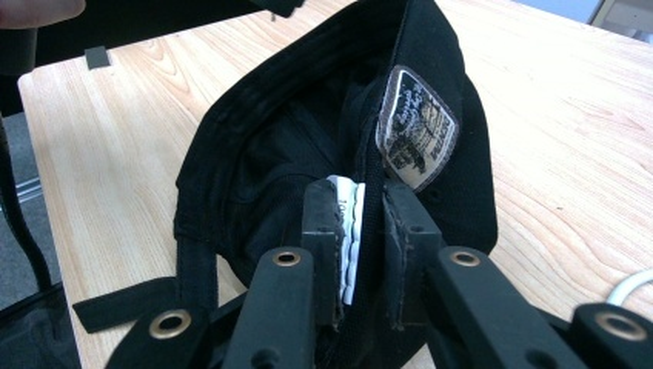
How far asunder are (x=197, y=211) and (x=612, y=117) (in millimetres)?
343

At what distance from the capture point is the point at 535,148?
0.258 m

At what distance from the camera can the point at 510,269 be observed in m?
0.186

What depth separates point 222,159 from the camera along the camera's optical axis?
219 millimetres

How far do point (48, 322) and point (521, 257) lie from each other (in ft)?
1.212

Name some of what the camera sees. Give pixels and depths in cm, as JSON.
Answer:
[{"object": "white label", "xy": [350, 231], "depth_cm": 8.8}]

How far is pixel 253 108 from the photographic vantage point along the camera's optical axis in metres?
0.225

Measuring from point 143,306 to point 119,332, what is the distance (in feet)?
0.049

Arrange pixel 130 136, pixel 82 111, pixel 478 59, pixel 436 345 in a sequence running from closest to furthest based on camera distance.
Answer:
pixel 436 345, pixel 130 136, pixel 82 111, pixel 478 59

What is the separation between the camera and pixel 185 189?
0.209 metres

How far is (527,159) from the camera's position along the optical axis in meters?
0.249

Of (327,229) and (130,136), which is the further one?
(130,136)

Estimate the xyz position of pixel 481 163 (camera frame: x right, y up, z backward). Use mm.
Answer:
(70, 9, -151)

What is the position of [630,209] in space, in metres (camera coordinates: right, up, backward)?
(0.198, -0.017, -0.216)

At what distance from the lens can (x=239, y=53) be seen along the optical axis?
36.6cm

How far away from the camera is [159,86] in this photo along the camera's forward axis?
320 mm

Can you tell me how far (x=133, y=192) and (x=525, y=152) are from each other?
287 mm

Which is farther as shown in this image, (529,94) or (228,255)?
(529,94)
